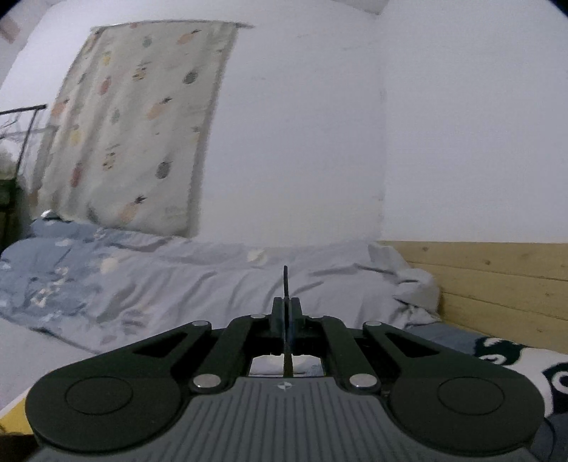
Check whether the distance from the camera to pixel (390, 215) is below 70 cm.
=> Nope
depth from camera for pixel (356, 61)
(Unit: cm) Number only.
=> 147
Report the point-to-point distance between pixel (304, 263) and pixel (356, 61). (Unit: cm) Number only.
=> 144
